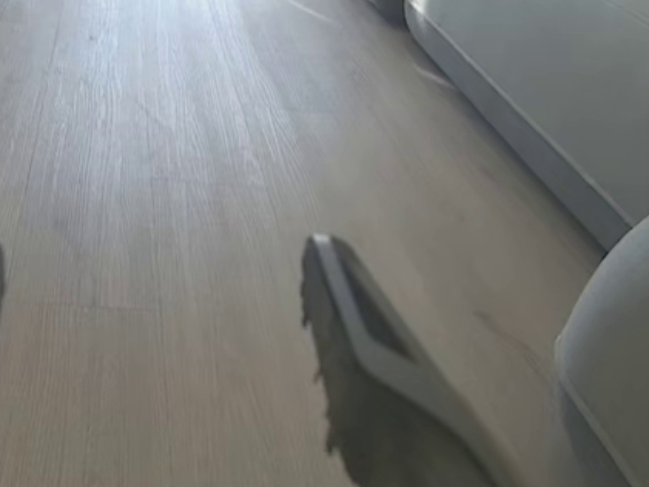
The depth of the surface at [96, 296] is 87.9 centimetres.
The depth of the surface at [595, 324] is 75.2 centimetres.
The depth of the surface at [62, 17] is 159.5 centimetres.
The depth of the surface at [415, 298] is 103.6 centimetres.
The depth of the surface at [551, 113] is 127.2 centimetres.
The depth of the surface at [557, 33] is 128.2 centimetres.
